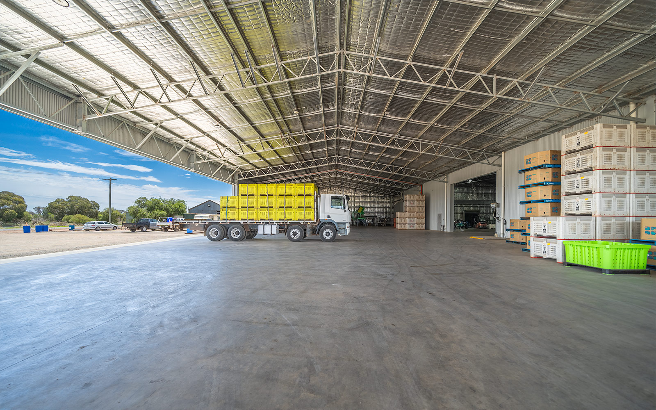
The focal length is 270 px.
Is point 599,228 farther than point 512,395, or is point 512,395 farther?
point 599,228

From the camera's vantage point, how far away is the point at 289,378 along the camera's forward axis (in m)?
2.49

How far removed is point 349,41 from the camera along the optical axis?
10531 millimetres

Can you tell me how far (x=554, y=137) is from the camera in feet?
50.5

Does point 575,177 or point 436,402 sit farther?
point 575,177

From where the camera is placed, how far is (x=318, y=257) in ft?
32.9

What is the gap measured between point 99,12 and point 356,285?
9.96 metres

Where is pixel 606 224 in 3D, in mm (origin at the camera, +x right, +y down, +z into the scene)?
(8964, 627, 8703)

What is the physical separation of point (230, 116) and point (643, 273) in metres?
17.4

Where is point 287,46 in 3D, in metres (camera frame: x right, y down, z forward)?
(-1.52, -5.99, 10.20)

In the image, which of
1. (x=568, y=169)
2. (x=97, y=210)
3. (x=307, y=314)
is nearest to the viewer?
(x=307, y=314)

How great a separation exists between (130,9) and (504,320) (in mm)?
11251

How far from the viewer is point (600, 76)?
10.3 meters

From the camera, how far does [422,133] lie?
1855cm

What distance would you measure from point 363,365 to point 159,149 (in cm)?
1844

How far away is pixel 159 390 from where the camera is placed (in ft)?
7.59

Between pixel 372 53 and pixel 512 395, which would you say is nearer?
pixel 512 395

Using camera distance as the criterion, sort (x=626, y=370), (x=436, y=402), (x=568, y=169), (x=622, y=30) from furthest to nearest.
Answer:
(x=568, y=169) > (x=622, y=30) > (x=626, y=370) > (x=436, y=402)

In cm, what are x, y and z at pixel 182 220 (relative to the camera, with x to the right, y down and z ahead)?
(-976, 103, 1816)

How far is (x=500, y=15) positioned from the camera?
8.02 metres

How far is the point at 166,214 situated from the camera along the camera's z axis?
4528 cm

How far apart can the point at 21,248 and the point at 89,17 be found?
486 inches

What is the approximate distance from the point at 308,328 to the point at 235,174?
1000 inches
